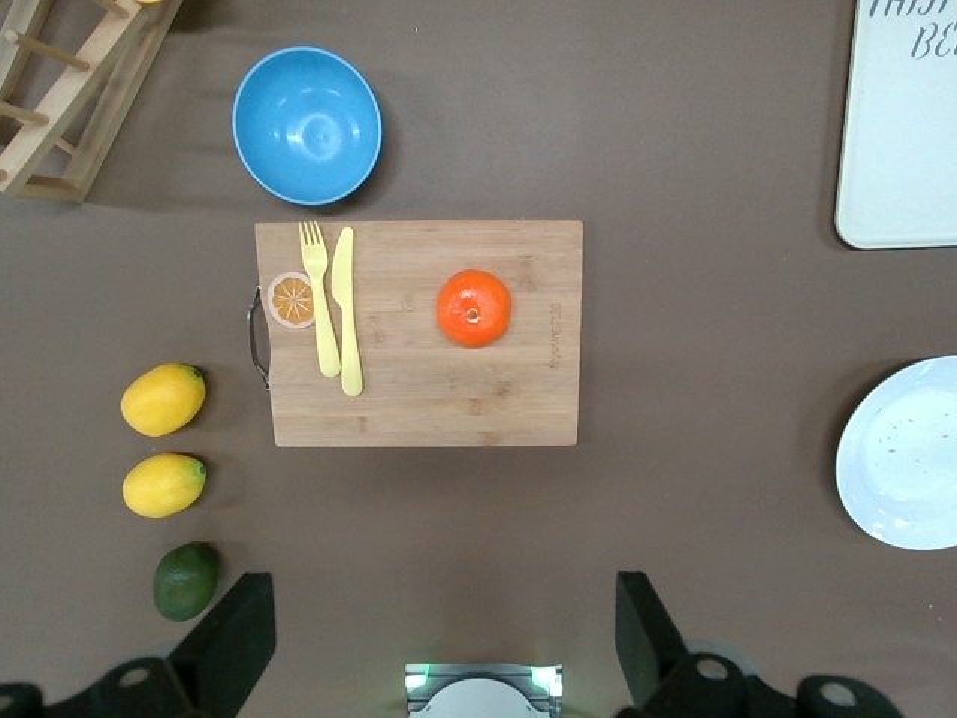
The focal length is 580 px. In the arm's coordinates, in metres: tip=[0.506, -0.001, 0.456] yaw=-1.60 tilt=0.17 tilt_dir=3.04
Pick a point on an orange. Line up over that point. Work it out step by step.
Orange: at (473, 305)
Where the gripper would land: (477, 322)
Offset right in the picture ≈ -0.004 m
Offset up in the picture ≈ 0.016 m
Picture right, in the arm's axes = (cos(yaw), sin(yaw)) = (cos(-1.60), sin(-1.60)) = (-0.029, -1.000)
Picture up, in the arm's axes = (-sin(yaw), cos(yaw)) = (1.000, -0.029)
Move = offset right × picture right + offset up × picture up = -0.004 × (-0.029, -1.000) + 0.016 × (1.000, -0.029) = (0.016, 0.004) m
New position = tip + move = (0.506, -0.001) + (0.016, 0.004) = (0.522, 0.003) m
Distance to move = √(0.016² + 0.004²) = 0.016 m
Lined up before the move (within 0.02 m)? 0.016 < 0.02, so yes
